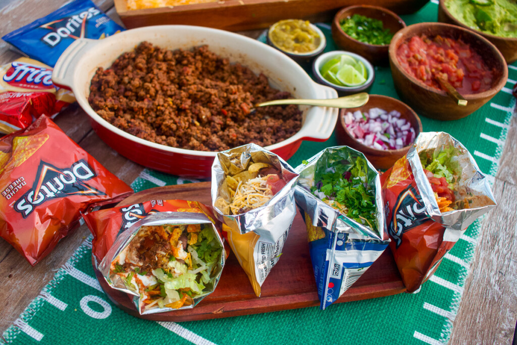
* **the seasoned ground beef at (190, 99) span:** 11 in
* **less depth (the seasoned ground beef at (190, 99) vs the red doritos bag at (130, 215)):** The red doritos bag
